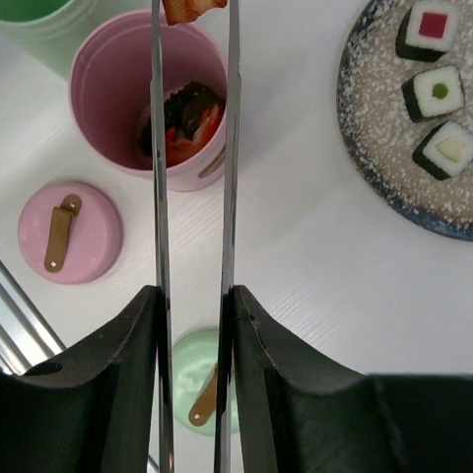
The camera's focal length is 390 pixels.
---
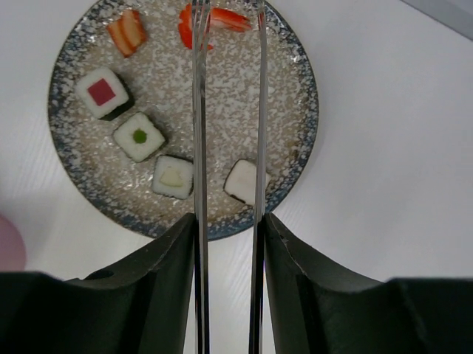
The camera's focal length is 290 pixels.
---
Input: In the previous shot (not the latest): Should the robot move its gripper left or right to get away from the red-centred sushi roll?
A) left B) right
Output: A
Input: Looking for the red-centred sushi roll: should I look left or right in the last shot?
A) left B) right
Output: A
